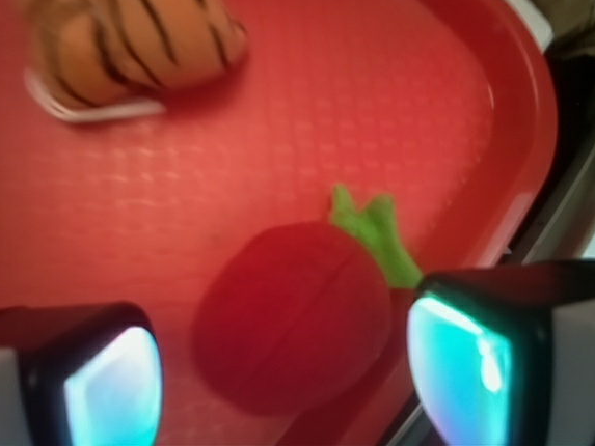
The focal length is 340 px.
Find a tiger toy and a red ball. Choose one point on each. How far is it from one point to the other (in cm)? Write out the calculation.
Tiger toy: at (129, 25), depth ≈ 8.1 cm
Red ball: at (294, 311), depth ≈ 7.4 cm
Difference across the image ≈ 7.9 cm
Depth difference = 8.1 - 7.4 = 0.7 cm
Total distance = √(difference across the image² + depth difference²) = √(7.9² + 0.7²) = 7.9 cm
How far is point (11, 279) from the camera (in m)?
0.099
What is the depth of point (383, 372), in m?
0.106
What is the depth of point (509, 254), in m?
0.127
